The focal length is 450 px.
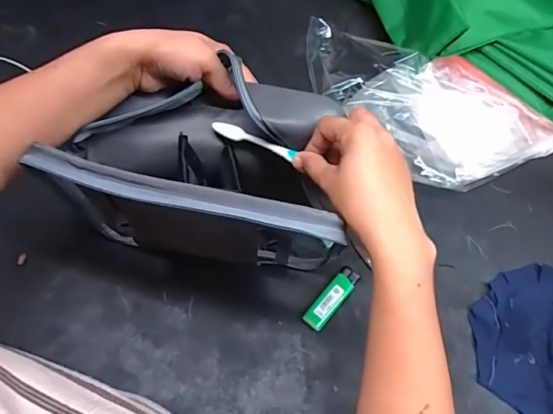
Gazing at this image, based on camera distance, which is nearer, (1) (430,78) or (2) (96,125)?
(2) (96,125)

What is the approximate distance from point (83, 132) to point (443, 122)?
454 millimetres

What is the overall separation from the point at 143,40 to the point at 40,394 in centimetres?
27.2

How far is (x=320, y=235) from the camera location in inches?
12.60

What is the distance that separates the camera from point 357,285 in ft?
1.69

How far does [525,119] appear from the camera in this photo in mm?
612

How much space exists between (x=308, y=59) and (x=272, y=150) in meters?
0.34

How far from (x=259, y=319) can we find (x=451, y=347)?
0.21 meters

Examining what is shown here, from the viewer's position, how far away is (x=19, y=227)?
535 millimetres

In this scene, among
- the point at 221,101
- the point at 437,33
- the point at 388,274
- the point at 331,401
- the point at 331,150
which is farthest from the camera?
the point at 437,33

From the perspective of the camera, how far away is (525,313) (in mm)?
502

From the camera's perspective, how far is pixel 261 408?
0.46 metres

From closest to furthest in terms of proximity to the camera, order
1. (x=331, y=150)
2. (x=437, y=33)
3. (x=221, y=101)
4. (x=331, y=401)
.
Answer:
(x=331, y=150) < (x=221, y=101) < (x=331, y=401) < (x=437, y=33)

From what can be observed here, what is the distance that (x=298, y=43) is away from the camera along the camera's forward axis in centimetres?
68.2

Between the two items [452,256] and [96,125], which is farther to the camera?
[452,256]

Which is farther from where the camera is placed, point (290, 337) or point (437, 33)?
point (437, 33)

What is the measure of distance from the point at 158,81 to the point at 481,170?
42.3cm

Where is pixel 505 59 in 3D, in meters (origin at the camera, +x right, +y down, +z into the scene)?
(0.313, -0.202, 0.602)

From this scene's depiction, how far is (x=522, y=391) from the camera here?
0.46 metres

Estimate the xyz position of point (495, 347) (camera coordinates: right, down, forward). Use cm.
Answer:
(24.1, 15.4, 48.7)

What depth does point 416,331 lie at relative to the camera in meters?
0.30

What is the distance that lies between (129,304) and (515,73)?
22.72 inches

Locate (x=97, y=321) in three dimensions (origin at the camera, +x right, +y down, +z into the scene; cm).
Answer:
(-19.6, 12.5, 49.2)
